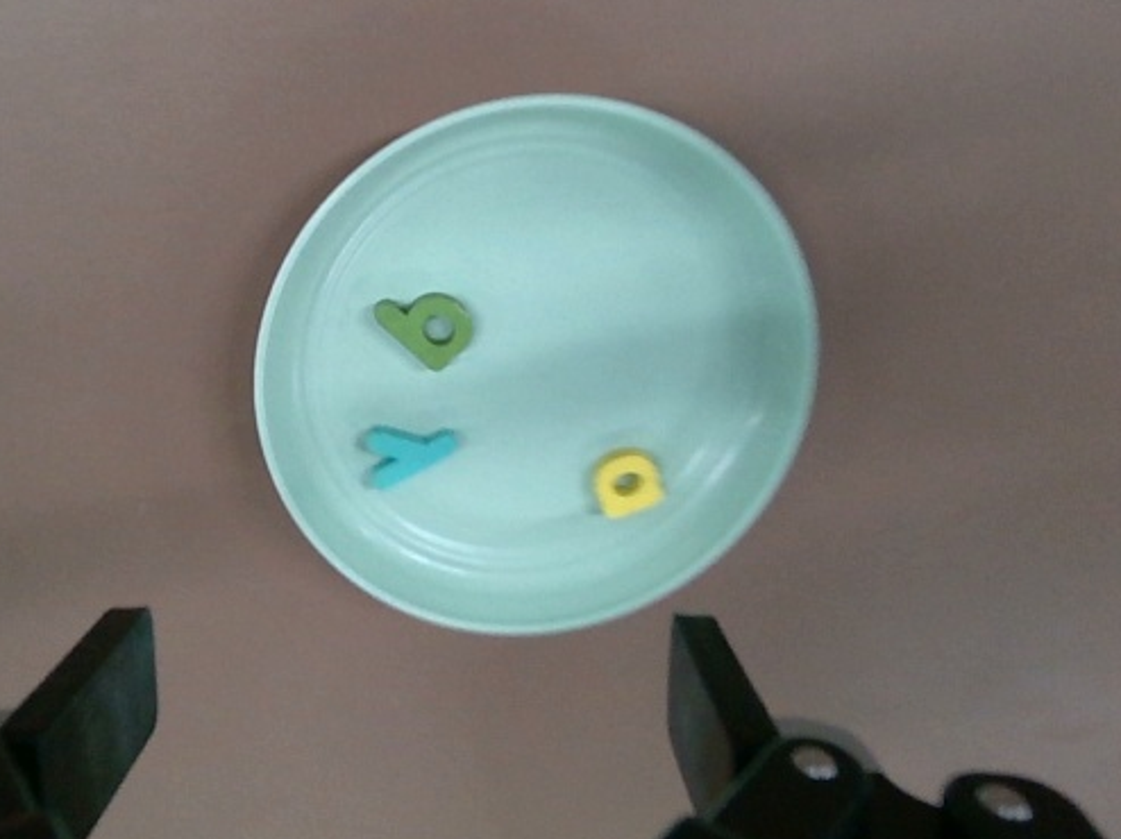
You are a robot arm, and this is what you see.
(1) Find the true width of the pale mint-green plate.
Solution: roughly 0.196 m
